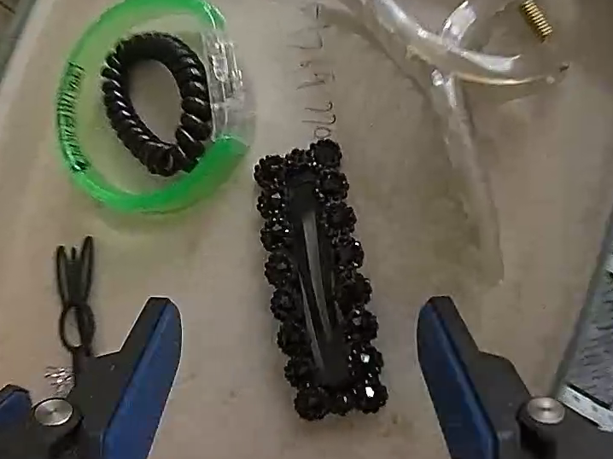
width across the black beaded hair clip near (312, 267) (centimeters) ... 2.7
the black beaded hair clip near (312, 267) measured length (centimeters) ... 8.0
